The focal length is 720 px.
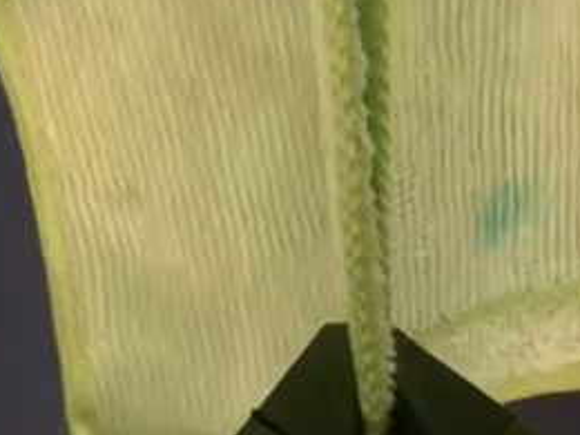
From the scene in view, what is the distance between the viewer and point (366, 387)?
0.086m

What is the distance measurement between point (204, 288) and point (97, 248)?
0.068 ft

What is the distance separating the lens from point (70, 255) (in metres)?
0.133

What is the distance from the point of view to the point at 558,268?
12.7 centimetres

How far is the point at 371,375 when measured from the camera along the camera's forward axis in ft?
0.288

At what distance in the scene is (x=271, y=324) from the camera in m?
0.132

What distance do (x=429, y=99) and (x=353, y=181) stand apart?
1.9 cm

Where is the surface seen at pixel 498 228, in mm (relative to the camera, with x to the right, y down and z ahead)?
(36, 2, 125)

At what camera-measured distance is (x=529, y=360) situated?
13.2cm

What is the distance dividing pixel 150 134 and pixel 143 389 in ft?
0.161

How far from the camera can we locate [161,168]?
12.7 centimetres

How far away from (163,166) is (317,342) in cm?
4.7

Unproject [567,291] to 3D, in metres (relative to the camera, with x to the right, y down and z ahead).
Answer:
(0.050, 0.013, 0.128)

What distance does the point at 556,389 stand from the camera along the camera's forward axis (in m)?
0.133

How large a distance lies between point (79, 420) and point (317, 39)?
8.6 cm

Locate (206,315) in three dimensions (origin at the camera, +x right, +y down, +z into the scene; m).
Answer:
(-0.015, 0.018, 0.133)

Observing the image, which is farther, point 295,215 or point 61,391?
point 61,391

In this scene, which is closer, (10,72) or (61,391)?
(10,72)

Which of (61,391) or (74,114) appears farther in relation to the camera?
(61,391)

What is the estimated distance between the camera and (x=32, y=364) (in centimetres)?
14.7

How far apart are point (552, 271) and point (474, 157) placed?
0.084ft
